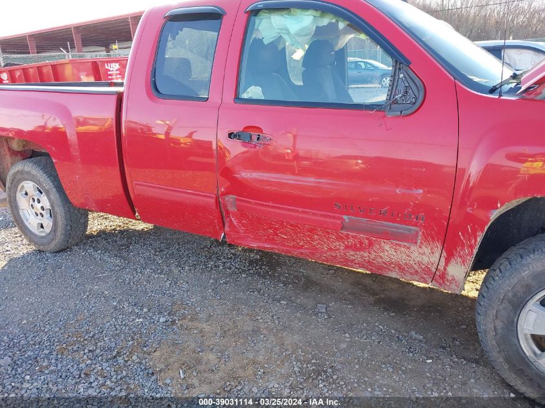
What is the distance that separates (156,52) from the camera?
3.11m

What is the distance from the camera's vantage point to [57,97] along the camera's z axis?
3.42 metres

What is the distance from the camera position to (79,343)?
2.72m

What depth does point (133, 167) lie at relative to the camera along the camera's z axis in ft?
10.4

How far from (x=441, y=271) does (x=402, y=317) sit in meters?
0.71

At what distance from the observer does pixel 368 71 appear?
2.43m

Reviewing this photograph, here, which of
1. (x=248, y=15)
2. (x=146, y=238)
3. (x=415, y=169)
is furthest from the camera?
(x=146, y=238)

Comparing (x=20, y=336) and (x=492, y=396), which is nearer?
(x=492, y=396)

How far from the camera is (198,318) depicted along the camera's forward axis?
9.66 ft

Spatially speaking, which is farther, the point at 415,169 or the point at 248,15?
the point at 248,15

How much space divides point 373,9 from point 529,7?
1063 mm

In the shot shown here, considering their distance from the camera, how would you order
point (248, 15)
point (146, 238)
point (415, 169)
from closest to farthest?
1. point (415, 169)
2. point (248, 15)
3. point (146, 238)

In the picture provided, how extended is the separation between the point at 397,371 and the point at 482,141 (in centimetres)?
135

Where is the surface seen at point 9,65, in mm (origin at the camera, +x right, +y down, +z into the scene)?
(-7901, -4174, 12812)

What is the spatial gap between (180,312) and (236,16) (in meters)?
2.05

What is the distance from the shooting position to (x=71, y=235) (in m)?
3.92

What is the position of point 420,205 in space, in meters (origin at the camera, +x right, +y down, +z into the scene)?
(0.78, 0.01, 2.25)

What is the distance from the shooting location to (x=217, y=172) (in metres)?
2.80

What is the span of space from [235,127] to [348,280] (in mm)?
1579

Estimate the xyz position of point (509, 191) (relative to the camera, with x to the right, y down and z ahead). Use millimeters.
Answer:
(1127, -58, 2027)

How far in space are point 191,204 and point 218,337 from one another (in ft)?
3.07

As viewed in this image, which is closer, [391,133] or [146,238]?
[391,133]

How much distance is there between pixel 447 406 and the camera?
7.20 feet
